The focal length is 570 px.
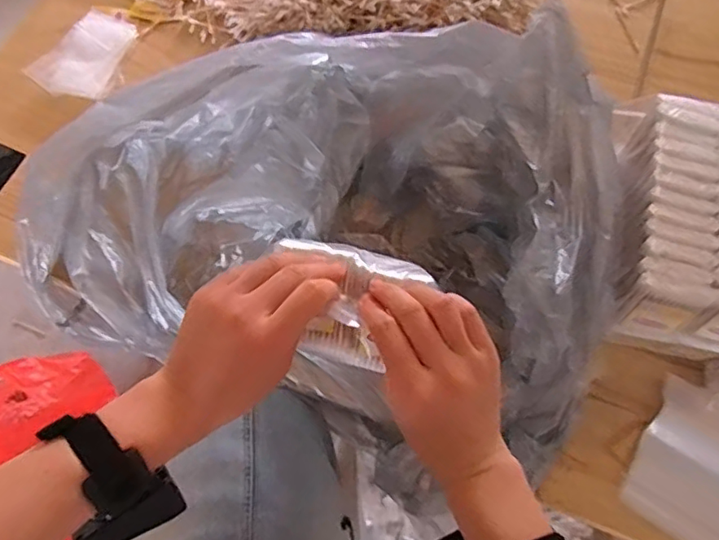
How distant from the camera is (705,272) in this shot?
0.476m

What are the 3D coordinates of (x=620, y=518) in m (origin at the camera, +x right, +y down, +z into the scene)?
(0.233, 0.224, 0.521)

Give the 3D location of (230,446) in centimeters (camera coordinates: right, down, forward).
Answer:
(-12.6, 17.3, 54.1)

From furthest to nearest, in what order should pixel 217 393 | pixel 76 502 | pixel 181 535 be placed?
pixel 181 535 → pixel 217 393 → pixel 76 502

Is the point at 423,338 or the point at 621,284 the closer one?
the point at 423,338

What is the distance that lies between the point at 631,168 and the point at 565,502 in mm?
314

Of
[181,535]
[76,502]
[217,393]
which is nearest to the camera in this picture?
[76,502]

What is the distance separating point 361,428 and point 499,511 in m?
0.300

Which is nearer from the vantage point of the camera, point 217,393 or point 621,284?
point 217,393

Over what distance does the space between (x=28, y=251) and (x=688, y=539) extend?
0.657 meters

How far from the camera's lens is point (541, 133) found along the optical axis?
1.690ft

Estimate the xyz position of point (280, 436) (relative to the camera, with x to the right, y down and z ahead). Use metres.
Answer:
(-0.077, 0.161, 0.542)

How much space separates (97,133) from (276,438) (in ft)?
1.133

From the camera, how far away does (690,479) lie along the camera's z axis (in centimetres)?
52.8

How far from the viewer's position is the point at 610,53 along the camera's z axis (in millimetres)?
738

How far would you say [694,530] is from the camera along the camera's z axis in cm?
50.7

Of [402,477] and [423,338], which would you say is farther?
[402,477]

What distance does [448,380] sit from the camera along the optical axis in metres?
0.342

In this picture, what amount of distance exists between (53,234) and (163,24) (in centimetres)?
33.7

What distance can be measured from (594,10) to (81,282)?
0.700 meters

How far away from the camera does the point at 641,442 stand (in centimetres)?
55.2

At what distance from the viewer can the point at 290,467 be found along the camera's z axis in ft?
1.731

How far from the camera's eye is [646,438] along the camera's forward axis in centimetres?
55.2
